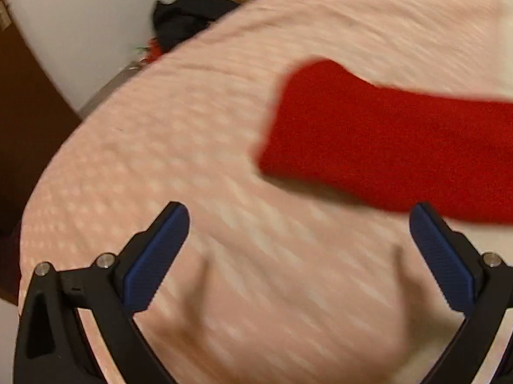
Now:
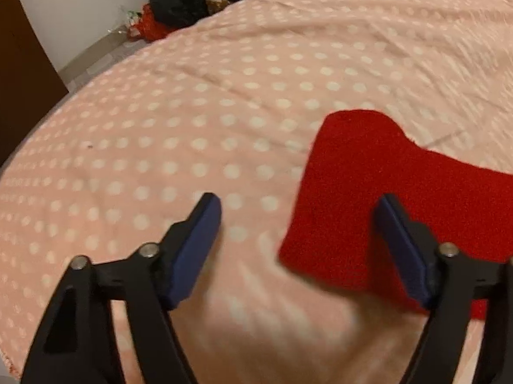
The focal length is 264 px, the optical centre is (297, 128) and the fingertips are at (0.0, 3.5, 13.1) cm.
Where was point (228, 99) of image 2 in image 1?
[219, 78]
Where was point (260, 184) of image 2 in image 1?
[243, 123]
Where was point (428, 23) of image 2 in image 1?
out of view
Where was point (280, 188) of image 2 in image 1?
[257, 124]
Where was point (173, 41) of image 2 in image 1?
[175, 51]
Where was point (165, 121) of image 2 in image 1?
[174, 100]
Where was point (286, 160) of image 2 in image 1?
[261, 107]
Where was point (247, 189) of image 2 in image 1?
[234, 129]
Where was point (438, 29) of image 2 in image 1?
out of view
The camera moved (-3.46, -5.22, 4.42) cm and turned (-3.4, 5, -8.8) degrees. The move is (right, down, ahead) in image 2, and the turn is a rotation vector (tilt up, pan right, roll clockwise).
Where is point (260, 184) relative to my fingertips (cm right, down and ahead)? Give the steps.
Match in image 1: (243, 123)
Lens distortion: small
Without the rotation = (243, 123) rotated by (3.4, -5, 8.8) degrees = (221, 97)
Parallax in y = 97 - 184 = -87 px
Pixels from centre = 97 - 128 = -31 px
Depth = (focal length × move down - pixels from centre × move ahead) / parallax = (264 × (-5.22) - (-31) × 4.42) / (-87) = (-1378.08 - (-137.02)) / (-87) = -1241.06 / (-87) = 14.3 cm
Right of the camera = (x - centre x) × depth / focal length = (260 - 297) × 14.3 / 264 = -2.0 cm
Down from the camera = (y - centre y) × depth / focal length = (184 - 128) × 14.3 / 264 = 3.0 cm
From the fingertips = (right, down, depth) - fingertips = (-2.0, 3.0, 14.3) - (0.0, 3.5, 13.1) = (-2.0, -0.5, 1.2) cm
Between the fingers? maybe
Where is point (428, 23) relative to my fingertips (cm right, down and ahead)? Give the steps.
Match in image 1: out of view, so can't triangulate
Depth ≈ 24.7 cm
Right of the camera ≈ 14.4 cm
Down from the camera ≈ -11.5 cm
From the fingertips = (right, down, depth) - fingertips = (14.4, -11.5, 24.7) - (0.0, 3.5, 13.1) = (14.4, -15.0, 11.6) cm
Between the fingers? no
